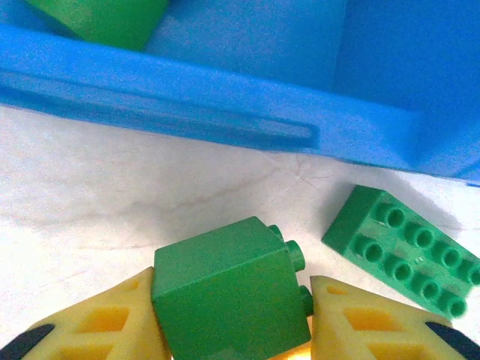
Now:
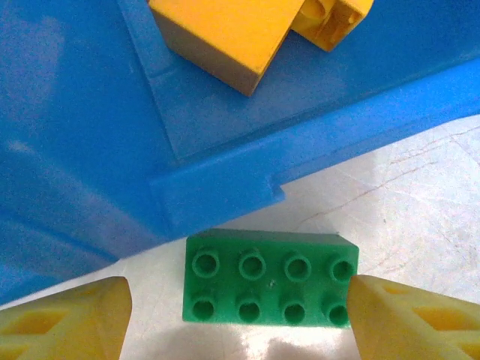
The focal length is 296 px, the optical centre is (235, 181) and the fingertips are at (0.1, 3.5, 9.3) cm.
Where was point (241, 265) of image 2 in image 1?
[418, 233]
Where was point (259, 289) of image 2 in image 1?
[408, 259]
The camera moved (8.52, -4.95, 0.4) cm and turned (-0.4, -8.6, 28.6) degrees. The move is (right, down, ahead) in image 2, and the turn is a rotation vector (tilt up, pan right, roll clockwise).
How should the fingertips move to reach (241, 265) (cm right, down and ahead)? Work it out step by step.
In image 1: (418, 233)
Lens distortion: small
With the camera's turn undone = (418, 233) rotated by (0.4, 8.6, -28.6) degrees = (487, 120)
Parallax in x = 487 − 241 = 246 px
Pixels from centre = 487 − 235 = 252 px
Depth = (focal length × move right − pixels from centre × move ahead) / parallax = (296 × 8.52 − 252 × 0.4) / 246 = (2521.92 − 100.8) / 246 = 2421.12 / 246 = 9.8 cm
Right of the camera = (x − centre x) × depth / focal length = (241 − 235) × 9.8 / 296 = 0.2 cm
Down from the camera = (y − centre y) × depth / focal length = (265 − 181) × 9.8 / 296 = 2.8 cm
Offset = (right, down, depth) − fingertips = (0.2, 2.8, 9.8) − (0.1, 3.5, 9.3) = (0.1, -0.7, 0.5) cm
Between the fingers? maybe
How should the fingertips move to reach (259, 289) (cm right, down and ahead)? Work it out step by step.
In image 1: (408, 259)
Lens distortion: small
With the camera's turn undone = (408, 259) rotated by (0.4, 8.6, -28.6) degrees = (491, 151)
Parallax in x = 491 − 259 = 232 px
Pixels from centre = 491 − 235 = 256 px
Depth = (focal length × move right − pixels from centre × move ahead) / parallax = (296 × 8.52 − 256 × 0.4) / 232 = (2521.92 − 102.4) / 232 = 2419.52 / 232 = 10.4 cm
Right of the camera = (x − centre x) × depth / focal length = (259 − 235) × 10.4 / 296 = 0.8 cm
Down from the camera = (y − centre y) × depth / focal length = (289 − 181) × 10.4 / 296 = 3.8 cm
Offset = (right, down, depth) − fingertips = (0.8, 3.8, 10.4) − (0.1, 3.5, 9.3) = (0.7, 0.3, 1.1) cm
Between the fingers? maybe
